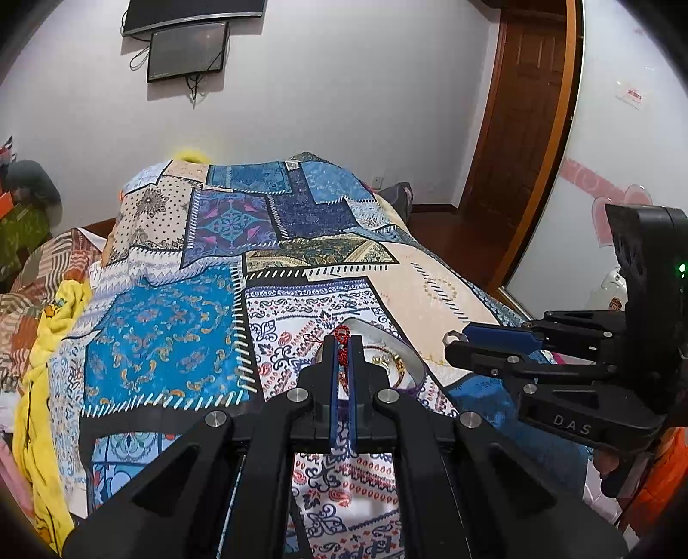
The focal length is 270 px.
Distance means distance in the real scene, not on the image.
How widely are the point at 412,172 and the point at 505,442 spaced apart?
2018 millimetres

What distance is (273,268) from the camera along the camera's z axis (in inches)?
13.74

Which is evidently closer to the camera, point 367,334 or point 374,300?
point 367,334

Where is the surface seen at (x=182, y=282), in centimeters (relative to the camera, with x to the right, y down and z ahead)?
(-25.4, 0.8, 35.9)

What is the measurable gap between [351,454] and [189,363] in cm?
17.6

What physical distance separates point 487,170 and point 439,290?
1.889 meters

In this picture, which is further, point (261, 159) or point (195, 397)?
point (261, 159)

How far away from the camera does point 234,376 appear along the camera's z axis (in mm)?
219

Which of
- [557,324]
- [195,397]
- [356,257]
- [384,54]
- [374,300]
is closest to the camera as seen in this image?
[557,324]

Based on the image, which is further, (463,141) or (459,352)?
(463,141)

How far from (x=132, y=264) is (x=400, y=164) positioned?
1.781m

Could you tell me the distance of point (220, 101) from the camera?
1.023 m

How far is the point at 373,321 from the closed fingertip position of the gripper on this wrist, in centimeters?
18.4

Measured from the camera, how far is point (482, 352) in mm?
135

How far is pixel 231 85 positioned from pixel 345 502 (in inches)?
60.45

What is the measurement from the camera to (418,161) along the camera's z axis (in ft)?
5.855

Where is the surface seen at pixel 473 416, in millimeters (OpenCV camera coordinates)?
(39, 42, 66)

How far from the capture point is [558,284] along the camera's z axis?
883 mm

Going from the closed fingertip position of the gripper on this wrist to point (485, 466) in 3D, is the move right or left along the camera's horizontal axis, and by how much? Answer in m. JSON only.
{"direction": "right", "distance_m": 0.036}

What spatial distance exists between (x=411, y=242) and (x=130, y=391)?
599mm

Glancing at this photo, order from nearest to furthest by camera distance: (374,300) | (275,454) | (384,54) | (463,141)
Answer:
(275,454), (374,300), (384,54), (463,141)

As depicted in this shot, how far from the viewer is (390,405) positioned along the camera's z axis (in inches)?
2.93

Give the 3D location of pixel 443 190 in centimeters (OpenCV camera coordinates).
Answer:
(84.9, -74.7, 208.2)

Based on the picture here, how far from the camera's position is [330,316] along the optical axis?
30.6 cm

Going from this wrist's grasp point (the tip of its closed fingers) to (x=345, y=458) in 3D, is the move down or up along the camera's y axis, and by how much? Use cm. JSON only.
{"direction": "down", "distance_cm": 10.6}

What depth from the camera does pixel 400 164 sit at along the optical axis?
1.745m

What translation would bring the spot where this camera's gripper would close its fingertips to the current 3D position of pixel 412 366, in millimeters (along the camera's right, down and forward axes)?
(61, 46, 96)
